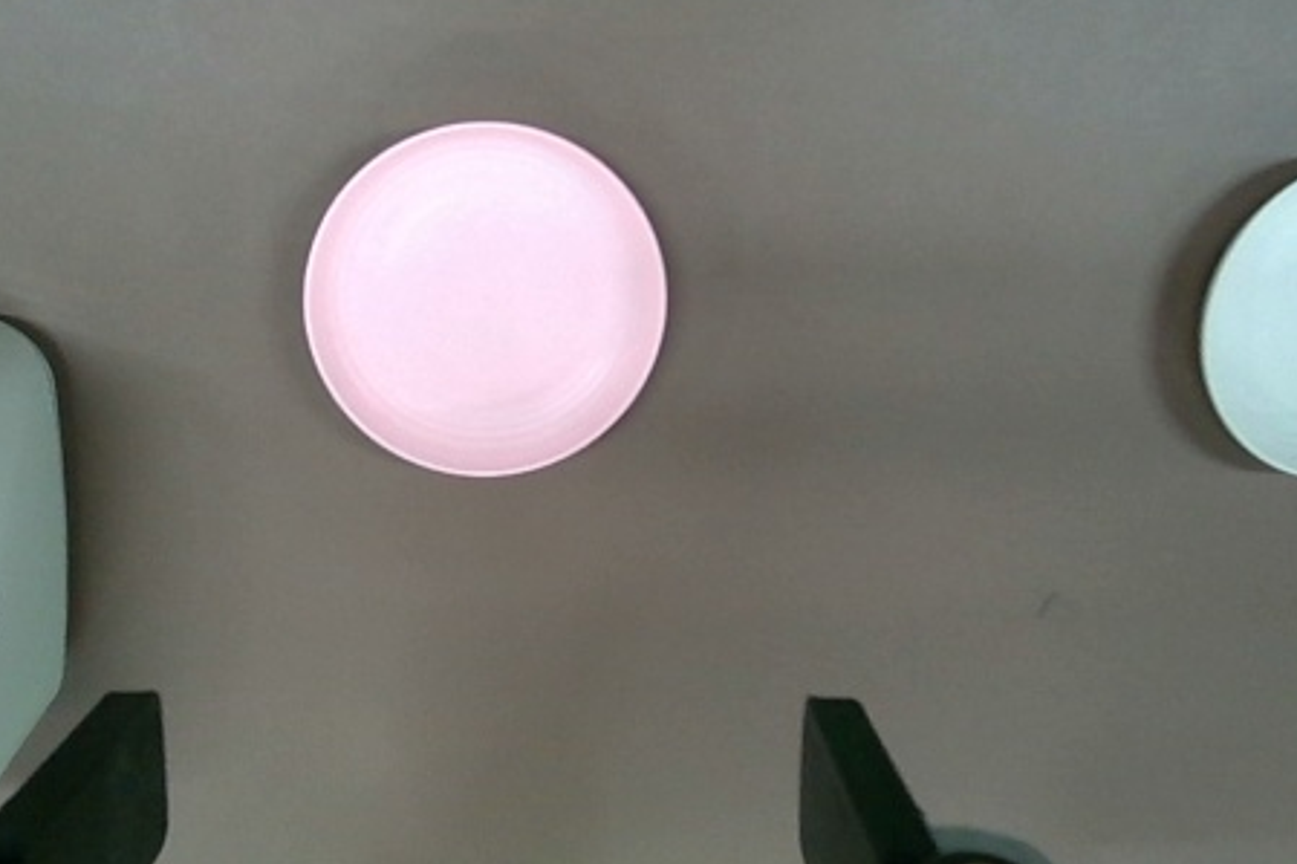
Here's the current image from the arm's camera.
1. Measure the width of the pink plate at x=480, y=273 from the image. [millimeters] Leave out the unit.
201
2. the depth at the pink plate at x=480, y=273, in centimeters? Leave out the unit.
63.6
